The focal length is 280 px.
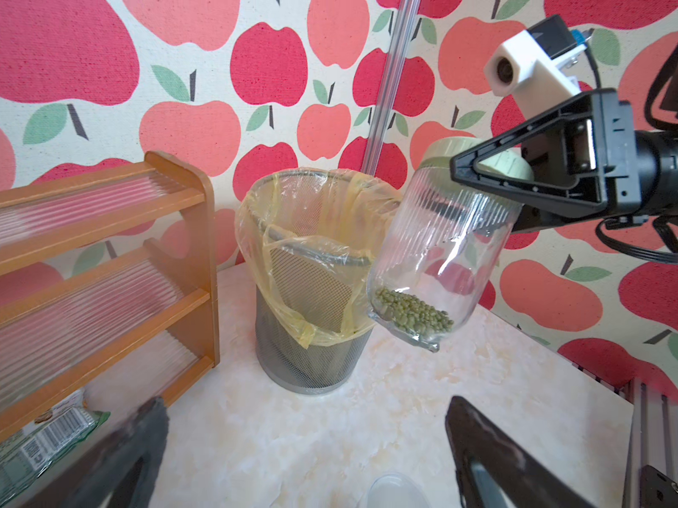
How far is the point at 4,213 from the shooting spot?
0.636 ft

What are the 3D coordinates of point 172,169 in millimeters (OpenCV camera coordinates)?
(-184, -87, 294)

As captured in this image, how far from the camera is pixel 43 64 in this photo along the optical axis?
0.305 m

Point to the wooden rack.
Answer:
(188, 247)

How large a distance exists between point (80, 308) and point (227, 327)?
0.242 metres

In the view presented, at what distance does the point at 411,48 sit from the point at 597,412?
0.830m

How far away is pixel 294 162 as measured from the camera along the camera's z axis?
69.9 cm

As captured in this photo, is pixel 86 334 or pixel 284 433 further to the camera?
pixel 284 433

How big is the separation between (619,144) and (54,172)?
1.885ft

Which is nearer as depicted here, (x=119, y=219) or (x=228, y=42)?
(x=119, y=219)

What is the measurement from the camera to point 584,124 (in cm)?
16.4

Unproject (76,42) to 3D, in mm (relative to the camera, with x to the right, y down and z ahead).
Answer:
(-332, -251, 320)

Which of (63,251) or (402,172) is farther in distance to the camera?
(402,172)

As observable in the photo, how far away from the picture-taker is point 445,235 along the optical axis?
0.203 meters

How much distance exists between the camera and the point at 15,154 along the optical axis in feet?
1.039

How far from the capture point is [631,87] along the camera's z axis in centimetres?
53.5

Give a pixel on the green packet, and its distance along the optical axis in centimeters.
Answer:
[39, 445], 28.1 centimeters

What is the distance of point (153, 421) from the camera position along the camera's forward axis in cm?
8.1

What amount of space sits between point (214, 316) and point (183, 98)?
1.131ft
